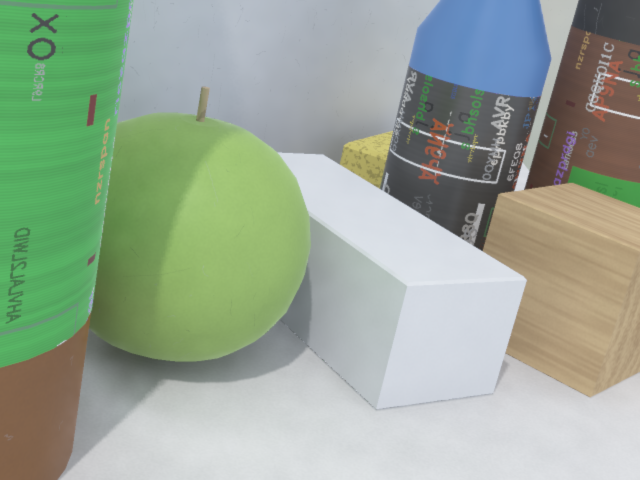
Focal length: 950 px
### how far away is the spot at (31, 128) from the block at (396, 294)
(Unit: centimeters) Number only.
13.4

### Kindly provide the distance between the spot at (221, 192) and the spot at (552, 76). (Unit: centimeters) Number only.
339.9

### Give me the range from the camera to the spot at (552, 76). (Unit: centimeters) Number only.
348.9

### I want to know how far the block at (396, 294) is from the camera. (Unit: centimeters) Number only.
28.2

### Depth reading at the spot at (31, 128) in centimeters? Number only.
17.8

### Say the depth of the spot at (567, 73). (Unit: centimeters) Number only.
39.2

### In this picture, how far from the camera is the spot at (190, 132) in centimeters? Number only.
27.2

